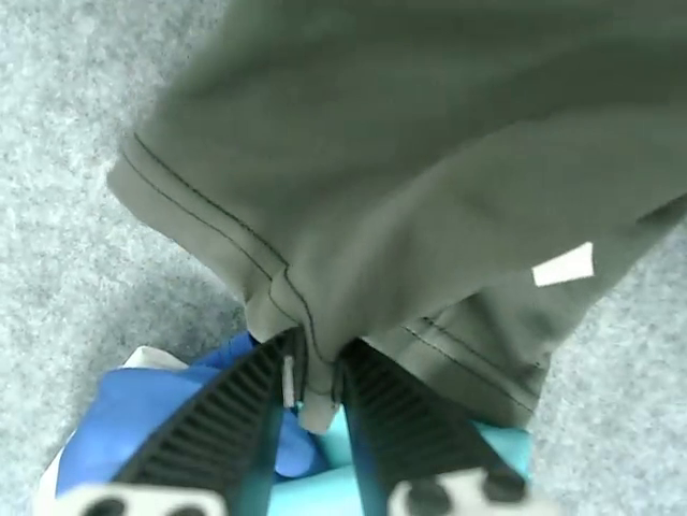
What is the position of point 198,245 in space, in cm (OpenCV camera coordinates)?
(-4.8, -0.5, 16.2)

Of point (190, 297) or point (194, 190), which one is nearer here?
point (194, 190)

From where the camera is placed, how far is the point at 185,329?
20.1cm

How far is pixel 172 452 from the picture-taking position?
86 millimetres

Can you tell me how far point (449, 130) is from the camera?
0.14 metres

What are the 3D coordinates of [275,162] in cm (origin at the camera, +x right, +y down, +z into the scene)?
(-2.1, -3.0, 15.3)

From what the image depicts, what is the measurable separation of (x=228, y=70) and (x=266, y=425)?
10.7cm

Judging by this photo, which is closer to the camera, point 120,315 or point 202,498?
point 202,498

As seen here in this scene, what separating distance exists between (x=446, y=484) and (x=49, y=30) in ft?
0.60

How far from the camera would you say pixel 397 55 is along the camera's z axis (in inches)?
5.60

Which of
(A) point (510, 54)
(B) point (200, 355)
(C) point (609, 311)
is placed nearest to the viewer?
(A) point (510, 54)

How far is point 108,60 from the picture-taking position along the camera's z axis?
0.17 meters

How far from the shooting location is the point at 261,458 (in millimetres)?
94

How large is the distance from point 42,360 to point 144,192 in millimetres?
107

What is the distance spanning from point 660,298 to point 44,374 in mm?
255

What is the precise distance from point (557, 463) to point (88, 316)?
20.8 cm

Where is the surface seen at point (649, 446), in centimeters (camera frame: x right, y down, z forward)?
(12.7, 7.7, 20.0)

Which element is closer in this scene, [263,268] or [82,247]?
[263,268]

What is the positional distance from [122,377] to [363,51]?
0.437 feet

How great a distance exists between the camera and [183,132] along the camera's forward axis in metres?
0.15

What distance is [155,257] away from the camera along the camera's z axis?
19.1cm

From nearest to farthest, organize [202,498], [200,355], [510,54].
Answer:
[202,498] < [510,54] < [200,355]

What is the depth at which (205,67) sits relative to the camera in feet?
0.50
